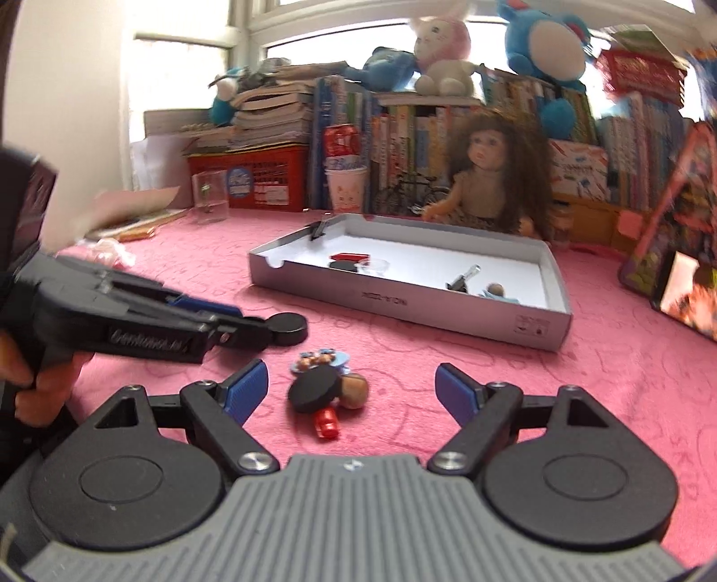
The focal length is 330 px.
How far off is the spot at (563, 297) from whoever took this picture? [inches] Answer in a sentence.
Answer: Its depth is about 9.9 in.
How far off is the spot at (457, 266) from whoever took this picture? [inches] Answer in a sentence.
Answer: Its depth is about 15.6 in.
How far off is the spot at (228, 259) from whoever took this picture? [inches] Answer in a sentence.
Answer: Its depth is about 16.4 in.
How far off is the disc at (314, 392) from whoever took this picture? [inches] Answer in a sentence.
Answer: Its depth is about 6.9 in.
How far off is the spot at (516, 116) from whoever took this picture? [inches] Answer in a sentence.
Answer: Its depth is about 17.2 in.
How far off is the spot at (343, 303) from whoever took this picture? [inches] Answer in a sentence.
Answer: Its depth is about 11.6 in.
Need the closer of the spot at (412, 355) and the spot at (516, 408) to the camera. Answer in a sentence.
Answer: The spot at (516, 408) sits closer.
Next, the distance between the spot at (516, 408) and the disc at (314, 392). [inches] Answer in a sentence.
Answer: They're about 4.7 in apart.
